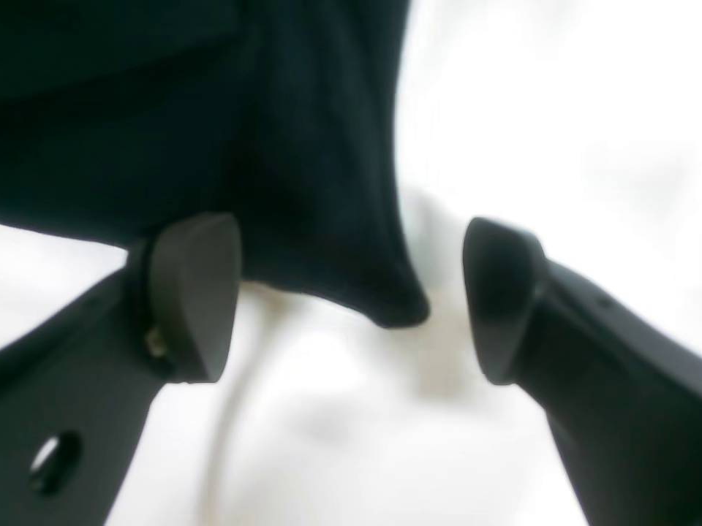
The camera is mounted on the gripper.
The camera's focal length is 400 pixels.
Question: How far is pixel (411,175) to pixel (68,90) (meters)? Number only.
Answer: 0.140

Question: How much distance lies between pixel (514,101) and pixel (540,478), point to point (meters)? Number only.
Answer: 0.157

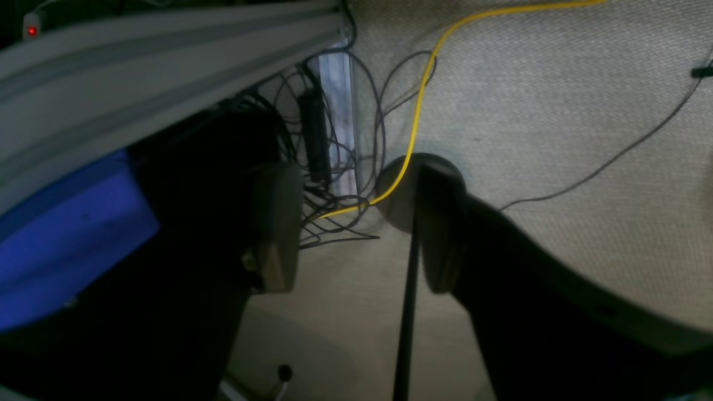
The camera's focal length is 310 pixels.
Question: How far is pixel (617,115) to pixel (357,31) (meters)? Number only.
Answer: 0.530

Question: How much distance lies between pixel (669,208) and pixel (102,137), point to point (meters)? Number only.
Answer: 0.964

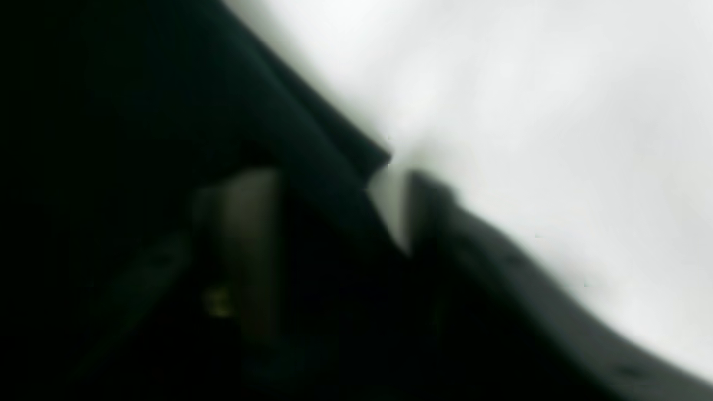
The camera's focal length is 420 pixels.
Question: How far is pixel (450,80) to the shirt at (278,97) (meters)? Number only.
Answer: 0.059

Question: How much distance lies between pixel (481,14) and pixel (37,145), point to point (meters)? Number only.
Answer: 0.145

